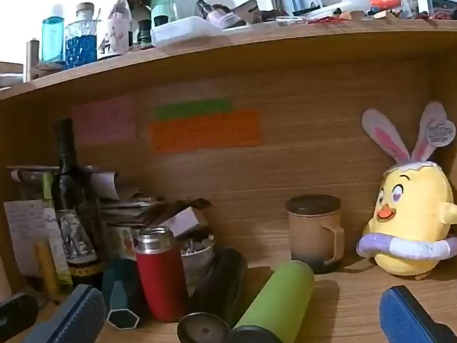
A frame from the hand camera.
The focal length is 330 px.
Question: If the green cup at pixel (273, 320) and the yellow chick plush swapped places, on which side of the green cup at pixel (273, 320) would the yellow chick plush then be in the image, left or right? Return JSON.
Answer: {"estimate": "left"}

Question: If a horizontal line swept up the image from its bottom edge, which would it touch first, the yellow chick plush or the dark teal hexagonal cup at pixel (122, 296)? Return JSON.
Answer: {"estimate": "the dark teal hexagonal cup"}

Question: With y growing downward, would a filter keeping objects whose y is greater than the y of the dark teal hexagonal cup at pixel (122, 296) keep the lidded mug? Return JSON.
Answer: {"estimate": "no"}

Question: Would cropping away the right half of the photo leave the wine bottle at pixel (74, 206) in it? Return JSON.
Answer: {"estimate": "yes"}

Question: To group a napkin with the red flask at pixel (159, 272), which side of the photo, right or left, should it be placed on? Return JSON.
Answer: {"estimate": "left"}

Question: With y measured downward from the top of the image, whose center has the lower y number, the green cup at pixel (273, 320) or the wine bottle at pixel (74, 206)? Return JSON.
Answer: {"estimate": "the wine bottle"}

